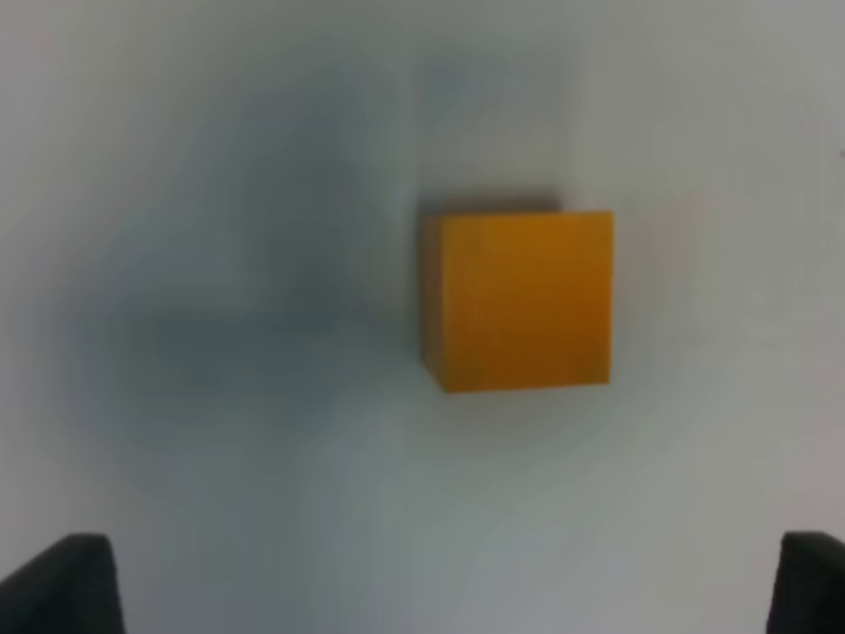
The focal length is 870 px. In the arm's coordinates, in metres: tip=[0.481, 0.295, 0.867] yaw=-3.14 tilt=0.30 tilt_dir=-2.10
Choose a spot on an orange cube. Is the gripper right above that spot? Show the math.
Orange cube: pixel (522, 301)
Going straight down, the gripper lands at: (367, 378)
Gap right in the picture ≈ 0.038 m
Gap up in the picture ≈ 0.027 m
Picture right, in the arm's axes = (cos(yaw), sin(yaw)) = (cos(-3.14), sin(-3.14)) = (-1.000, -0.002)
Picture up, in the arm's axes = (-sin(yaw), cos(yaw)) = (0.002, -1.000)
Move = gap right * picture right + gap up * picture up = 0.038 * (-1.000, -0.002) + 0.027 * (0.002, -1.000) = (-0.038, -0.027) m
Goal = tip + move = (0.481, 0.295) + (-0.038, -0.027) = (0.443, 0.268) m
Length of the move = sqrt((-0.038)^2 + (-0.027)^2) = 0.047 m
Lined up (within 0.02 m)? 0.047 >= 0.02, so no
